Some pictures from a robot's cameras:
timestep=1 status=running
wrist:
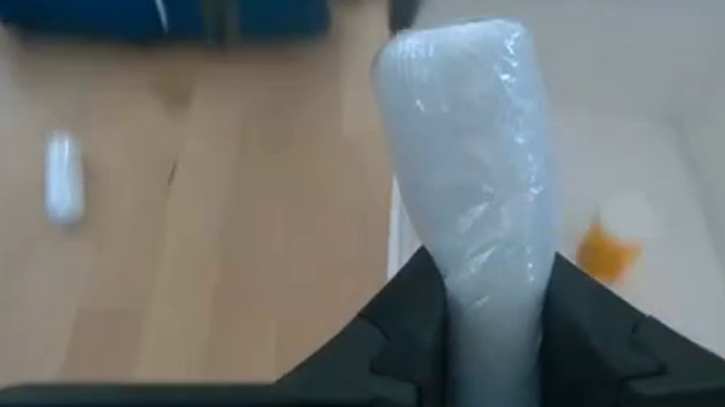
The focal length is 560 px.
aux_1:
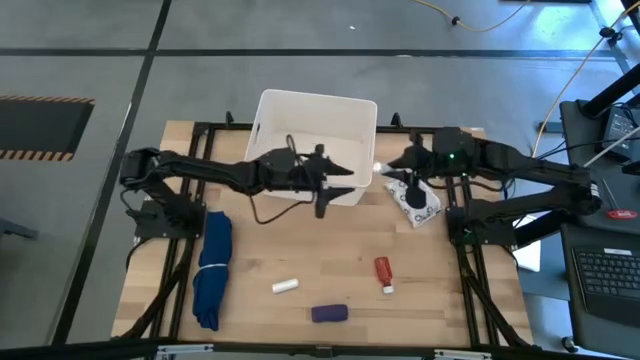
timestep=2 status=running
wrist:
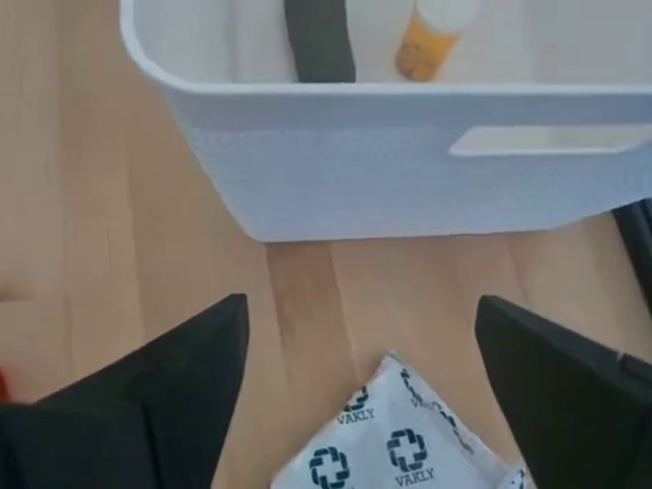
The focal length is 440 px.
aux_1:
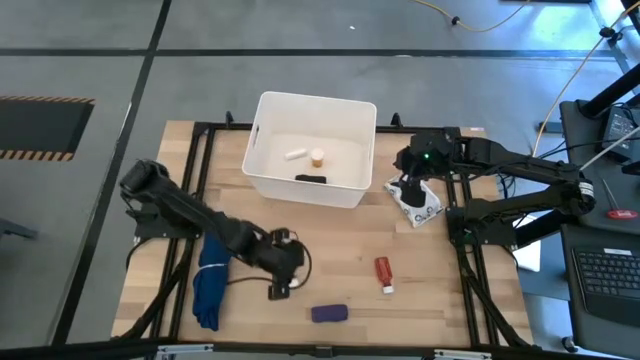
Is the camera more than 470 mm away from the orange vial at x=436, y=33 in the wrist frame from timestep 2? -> No.
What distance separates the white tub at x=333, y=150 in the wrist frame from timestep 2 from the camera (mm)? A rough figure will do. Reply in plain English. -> About 154 mm from the camera.
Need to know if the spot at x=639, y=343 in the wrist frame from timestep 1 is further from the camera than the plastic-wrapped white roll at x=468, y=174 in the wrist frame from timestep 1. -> No.
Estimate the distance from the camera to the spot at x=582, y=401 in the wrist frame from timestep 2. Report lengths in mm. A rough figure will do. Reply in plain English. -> Close to 69 mm.
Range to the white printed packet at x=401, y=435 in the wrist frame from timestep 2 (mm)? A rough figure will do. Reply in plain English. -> The depth is 269 mm.
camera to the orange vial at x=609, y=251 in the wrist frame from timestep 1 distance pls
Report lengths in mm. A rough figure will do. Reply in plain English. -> Its depth is about 393 mm.
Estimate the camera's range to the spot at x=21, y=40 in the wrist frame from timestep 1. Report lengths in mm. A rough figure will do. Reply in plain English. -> Close to 591 mm.
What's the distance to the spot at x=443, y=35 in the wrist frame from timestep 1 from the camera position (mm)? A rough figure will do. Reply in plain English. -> Its depth is about 88 mm.
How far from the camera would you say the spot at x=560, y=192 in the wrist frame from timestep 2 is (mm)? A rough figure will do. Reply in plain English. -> The spot at x=560, y=192 in the wrist frame from timestep 2 sits about 234 mm away.
